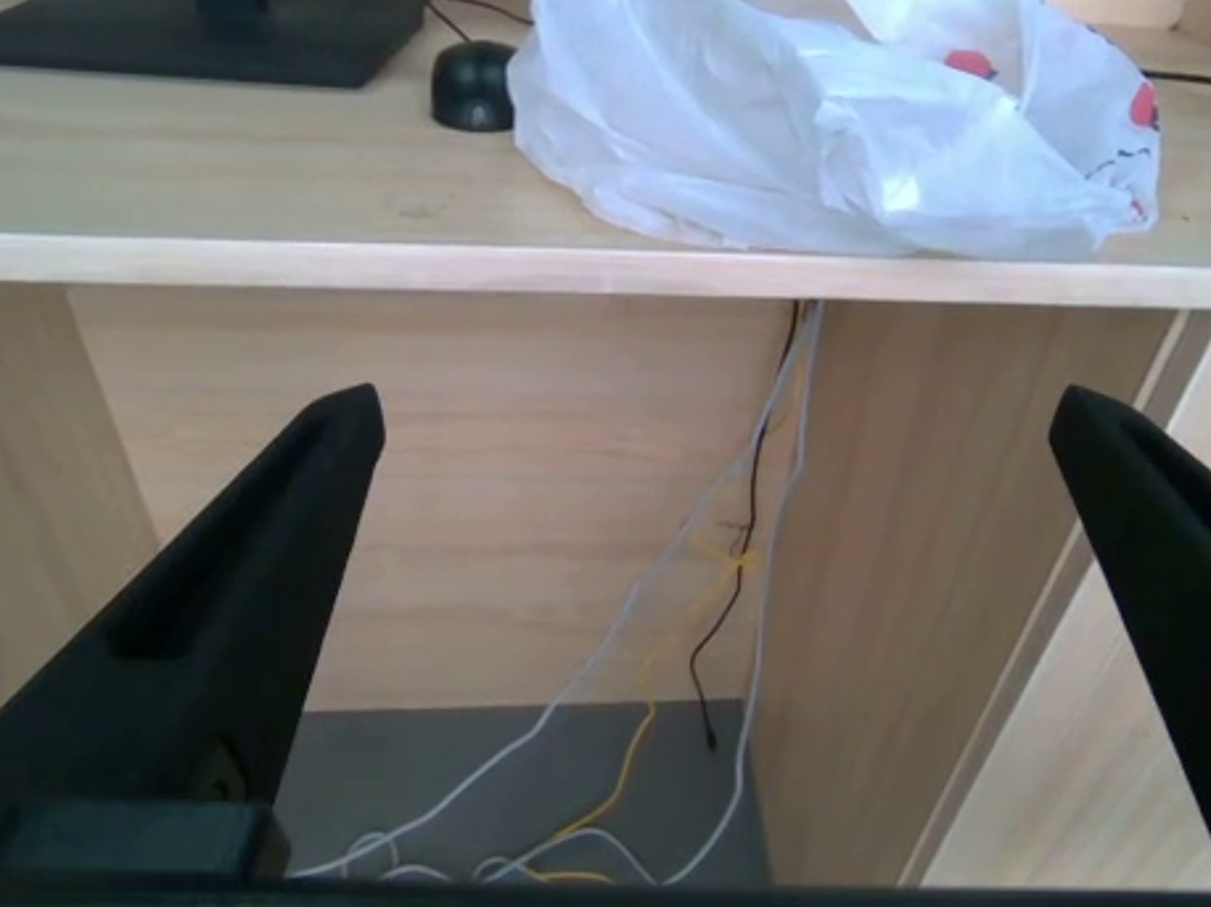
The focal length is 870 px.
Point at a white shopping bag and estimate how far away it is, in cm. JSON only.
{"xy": [781, 101], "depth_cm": 30.8}
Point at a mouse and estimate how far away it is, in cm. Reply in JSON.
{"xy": [469, 72], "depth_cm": 42.5}
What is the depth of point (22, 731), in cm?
7.1
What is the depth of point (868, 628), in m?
0.73
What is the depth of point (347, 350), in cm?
82.5
